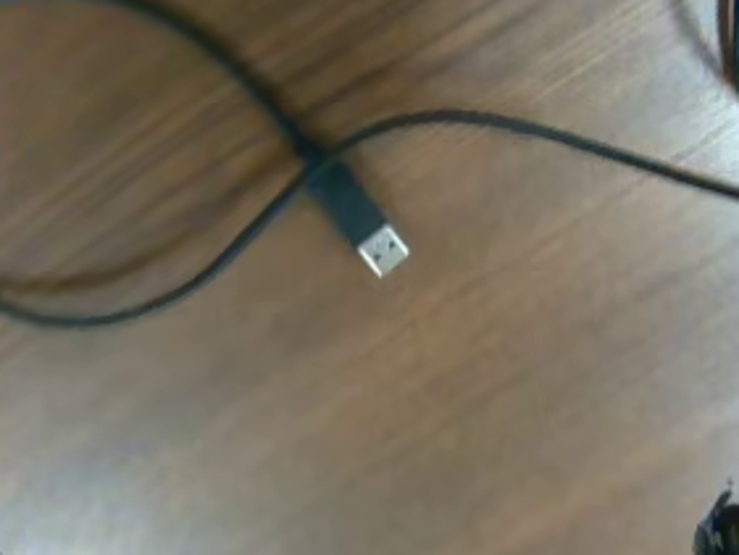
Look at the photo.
- the spot at (82, 232) depth from viewpoint: 10.2 inches
- the spot at (48, 480) depth: 11.4 inches
- the spot at (708, 361)/the spot at (19, 337) farther from lens: the spot at (708, 361)
- depth of the spot at (132, 243): 10.3 inches
- the spot at (259, 359) depth value: 11.2 inches
- depth reading for the spot at (43, 98): 9.5 inches
